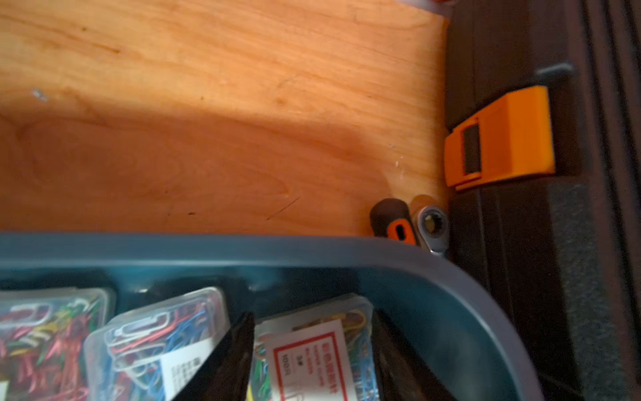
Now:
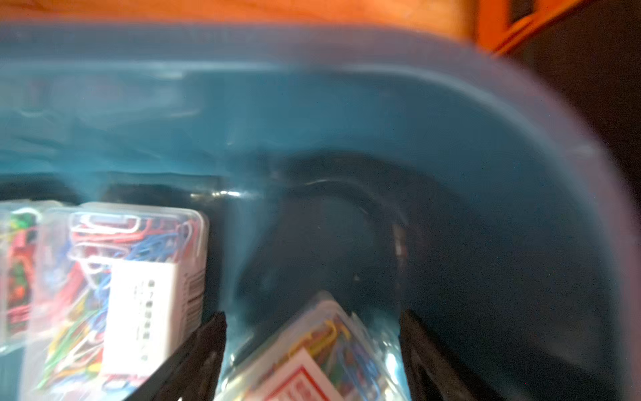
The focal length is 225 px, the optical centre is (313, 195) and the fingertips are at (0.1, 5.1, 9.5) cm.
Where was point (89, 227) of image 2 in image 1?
[124, 337]
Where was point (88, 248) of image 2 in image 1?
[128, 356]
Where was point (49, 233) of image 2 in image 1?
[92, 355]
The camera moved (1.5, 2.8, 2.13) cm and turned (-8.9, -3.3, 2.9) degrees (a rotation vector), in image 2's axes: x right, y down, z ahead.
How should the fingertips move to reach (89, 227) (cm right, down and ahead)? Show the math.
Match in image 1: (124, 337)
Lens distortion: small
Without the rotation = (124, 337) rotated by (8.9, 3.3, -2.9) degrees = (164, 295)
Parallax in x = 164 - 89 = 75 px
Pixels from centre = 164 - 313 = -149 px
Depth = (focal length * move right - pixels from centre * move ahead) / parallax = (225 * 1.5 - (-149) * 2.13) / 75 = (337.5 - (-317.37)) / 75 = 654.87 / 75 = 8.7 cm
Right of the camera ≈ -8.8 cm
Down from the camera ≈ 1.1 cm
From the fingertips = (right, down, depth) - fingertips = (-8.8, 1.1, 8.7) - (0.1, 5.1, 9.5) = (-8.9, -4.0, -0.8) cm
Between the fingers? no
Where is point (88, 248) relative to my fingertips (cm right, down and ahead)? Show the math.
Match in image 1: (128, 356)
Lens distortion: small
Without the rotation = (128, 356) rotated by (8.9, 3.3, -2.9) degrees = (170, 310)
Parallax in x = 170 - 88 = 82 px
Pixels from centre = 170 - 313 = -143 px
Depth = (focal length * move right - pixels from centre * move ahead) / parallax = (225 * 1.5 - (-143) * 2.13) / 82 = (337.5 - (-304.59)) / 82 = 642.09 / 82 = 7.8 cm
Right of the camera ≈ -7.9 cm
Down from the camera ≈ 1.7 cm
From the fingertips = (right, down, depth) - fingertips = (-7.9, 1.7, 7.8) - (0.1, 5.1, 9.5) = (-8.0, -3.4, -1.7) cm
Between the fingers? no
